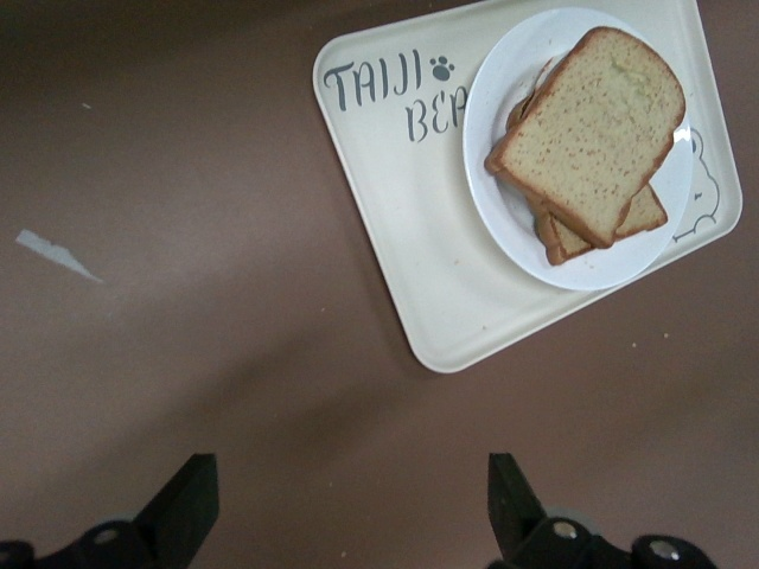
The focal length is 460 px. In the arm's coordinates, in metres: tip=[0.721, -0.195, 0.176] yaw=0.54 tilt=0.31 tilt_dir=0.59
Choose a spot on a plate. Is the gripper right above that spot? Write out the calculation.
Plate: at (539, 40)
Spot straight below the gripper: (295, 358)
Offset right in the image ≈ 0.198 m
Offset up in the image ≈ 0.243 m
Image right, in the arm's axes = (cos(yaw), sin(yaw)) = (cos(0.54), sin(0.54)) = (0.858, 0.514)
Image up, in the arm's axes = (-sin(yaw), cos(yaw)) = (-0.514, 0.858)
Move = offset right · image right + offset up · image up = 0.198 · (0.858, 0.514) + 0.243 · (-0.514, 0.858) = (0.045, 0.310) m
New position = tip + move = (0.721, -0.195) + (0.045, 0.310) = (0.766, 0.115) m
Distance to move = √(0.045² + 0.310²) = 0.313 m
Lined up (within 0.02 m)? 0.313 ≥ 0.02, so no
